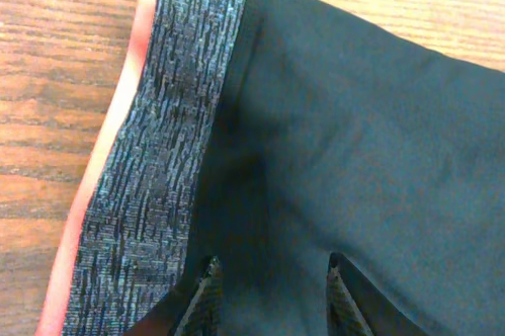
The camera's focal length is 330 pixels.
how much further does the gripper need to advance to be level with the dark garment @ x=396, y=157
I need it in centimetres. 9 centimetres.
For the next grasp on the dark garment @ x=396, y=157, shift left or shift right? Right.
